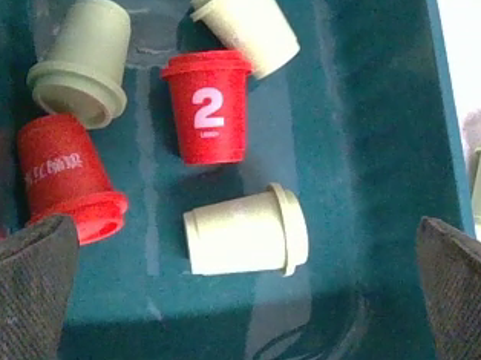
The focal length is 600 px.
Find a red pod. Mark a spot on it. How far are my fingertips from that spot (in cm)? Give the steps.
Where the fingertips would meet: at (225, 229), depth ≈ 15.0 cm
Red pod: at (65, 176), depth ≈ 20.6 cm
Forward = object depth - fingertip depth = 20.6 - 15.0 = 5.6 cm
Right of the fingertips ≈ -5.8 cm
Down from the fingertips ≈ -1.1 cm
Total distance = √(forward² + right² + down²) = √(5.6² + (-5.8)² + (-1.1)²) = 8.1 cm
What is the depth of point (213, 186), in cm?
24.9
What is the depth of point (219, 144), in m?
0.228
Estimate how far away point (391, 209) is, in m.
0.244
